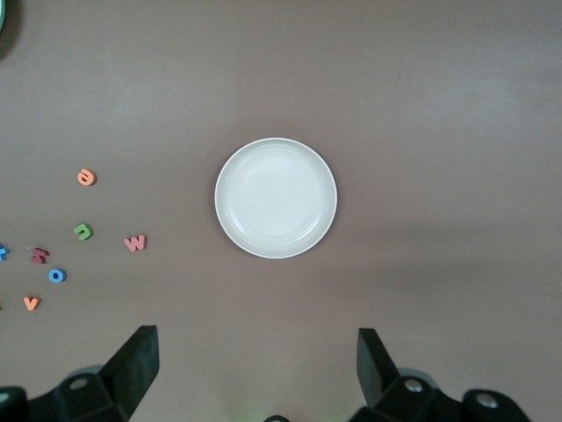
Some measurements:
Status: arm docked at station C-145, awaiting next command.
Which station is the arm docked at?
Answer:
Station C-145
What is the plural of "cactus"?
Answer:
Cacti or cactuses
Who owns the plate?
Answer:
The photo can't tell me that.
What lateral and vertical jog brings the TCP onto the line toward the beige plate at pixel (277,198), in centimetres?
Answer:
right: 0.4, up: 3.6
Depth to the beige plate at pixel (277,198), please. Report lengths in centimetres.
Answer:
57.2
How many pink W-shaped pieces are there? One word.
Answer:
One
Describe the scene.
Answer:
A round white plate sits on a plain grey-brown surface. Several small colourful letter-shaped pieces are scattered to the left. Two black gripper parts reach in from the bottom edge.
